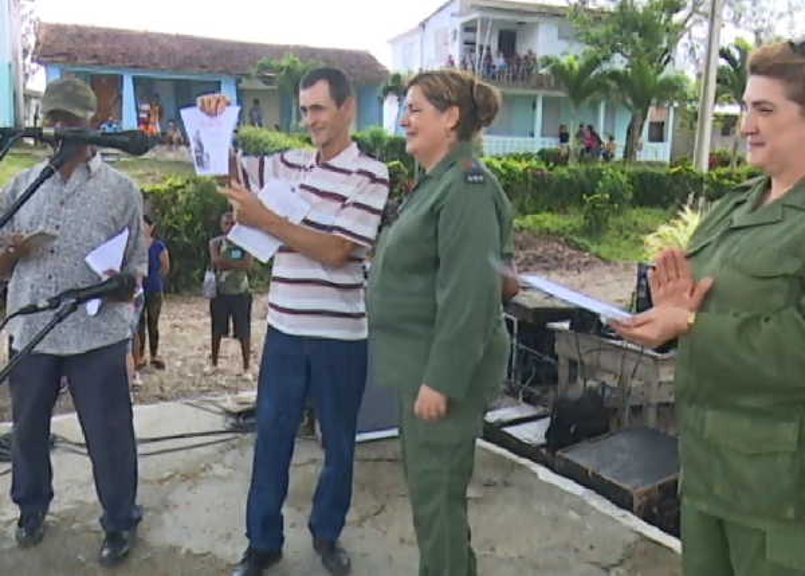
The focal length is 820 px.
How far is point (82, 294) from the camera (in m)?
2.424
